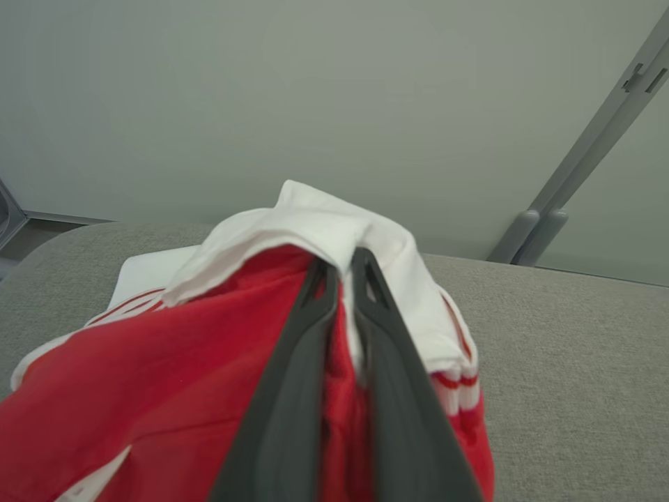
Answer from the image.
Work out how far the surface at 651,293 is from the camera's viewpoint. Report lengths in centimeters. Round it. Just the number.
28
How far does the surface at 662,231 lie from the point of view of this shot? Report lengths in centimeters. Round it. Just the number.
62
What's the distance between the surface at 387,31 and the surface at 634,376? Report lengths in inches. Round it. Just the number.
14
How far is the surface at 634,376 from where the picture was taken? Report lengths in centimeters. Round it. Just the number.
22
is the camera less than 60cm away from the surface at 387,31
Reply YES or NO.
YES
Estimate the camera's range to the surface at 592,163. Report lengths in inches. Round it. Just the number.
20
